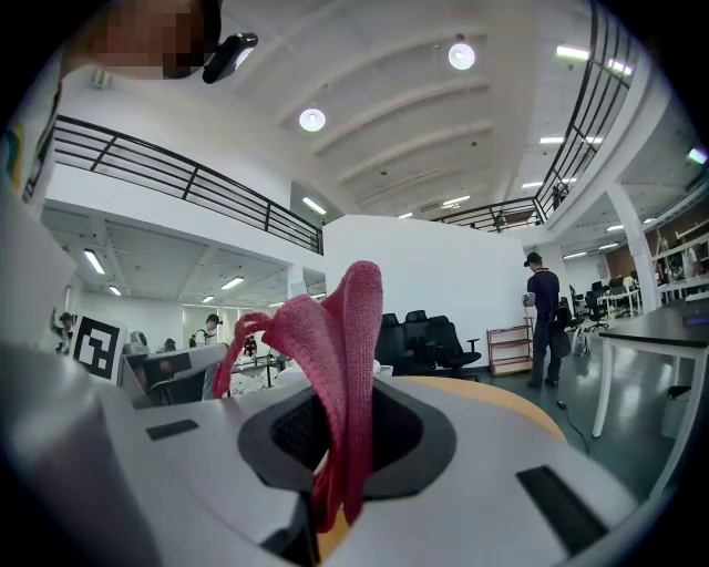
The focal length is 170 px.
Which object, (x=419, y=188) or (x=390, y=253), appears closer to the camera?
(x=390, y=253)

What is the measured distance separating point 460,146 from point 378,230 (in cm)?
491.7

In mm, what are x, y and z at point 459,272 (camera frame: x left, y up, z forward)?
(-1953, 283, 2708)

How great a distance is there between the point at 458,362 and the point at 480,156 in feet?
23.84

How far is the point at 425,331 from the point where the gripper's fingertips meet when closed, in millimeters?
2676

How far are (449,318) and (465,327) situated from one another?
0.33 m

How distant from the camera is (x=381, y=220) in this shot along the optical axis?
3.53 metres

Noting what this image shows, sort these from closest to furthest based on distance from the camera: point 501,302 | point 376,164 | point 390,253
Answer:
point 501,302
point 390,253
point 376,164

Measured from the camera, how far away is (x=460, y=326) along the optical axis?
8.442ft

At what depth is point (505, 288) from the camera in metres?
2.31

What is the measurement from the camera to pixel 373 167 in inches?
209.45

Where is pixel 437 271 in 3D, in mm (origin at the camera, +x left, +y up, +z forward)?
(-1597, 310, 2892)

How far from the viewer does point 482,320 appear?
2416 mm

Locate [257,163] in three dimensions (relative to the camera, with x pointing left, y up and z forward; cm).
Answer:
(213.7, 289.8, 306.6)

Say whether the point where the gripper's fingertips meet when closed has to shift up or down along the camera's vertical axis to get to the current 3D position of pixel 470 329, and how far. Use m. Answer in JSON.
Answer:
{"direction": "down", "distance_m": 0.645}

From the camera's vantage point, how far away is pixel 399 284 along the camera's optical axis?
3182 mm

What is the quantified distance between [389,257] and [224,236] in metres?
2.99

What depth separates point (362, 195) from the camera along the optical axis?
6.73 meters

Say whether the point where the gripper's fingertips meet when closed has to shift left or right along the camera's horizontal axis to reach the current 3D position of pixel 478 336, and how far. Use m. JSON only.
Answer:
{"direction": "right", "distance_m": 2.174}

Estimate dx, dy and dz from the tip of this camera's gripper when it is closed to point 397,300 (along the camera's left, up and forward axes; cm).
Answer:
(-90.7, -17.8, 305.6)

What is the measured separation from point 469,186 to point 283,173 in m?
7.53

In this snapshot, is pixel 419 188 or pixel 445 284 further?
pixel 419 188

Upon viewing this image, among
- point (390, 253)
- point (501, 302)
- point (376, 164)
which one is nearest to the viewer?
point (501, 302)

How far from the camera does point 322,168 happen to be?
5.06m

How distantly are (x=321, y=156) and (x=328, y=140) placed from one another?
67.6 centimetres

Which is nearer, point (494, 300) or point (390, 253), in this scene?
point (494, 300)

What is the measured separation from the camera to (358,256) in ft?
12.07
